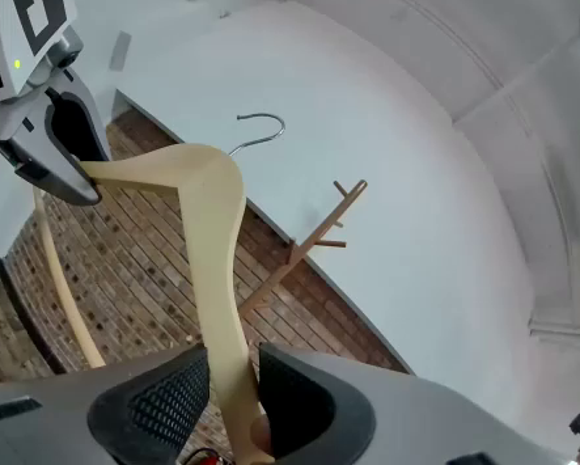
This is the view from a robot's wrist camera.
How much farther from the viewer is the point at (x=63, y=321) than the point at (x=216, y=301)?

43.1 cm

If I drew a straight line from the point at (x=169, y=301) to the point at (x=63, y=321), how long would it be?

64.8 cm

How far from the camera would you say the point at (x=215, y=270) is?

10.3 cm

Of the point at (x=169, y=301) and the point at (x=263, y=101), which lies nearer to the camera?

the point at (x=169, y=301)

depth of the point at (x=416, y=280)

92.6 cm

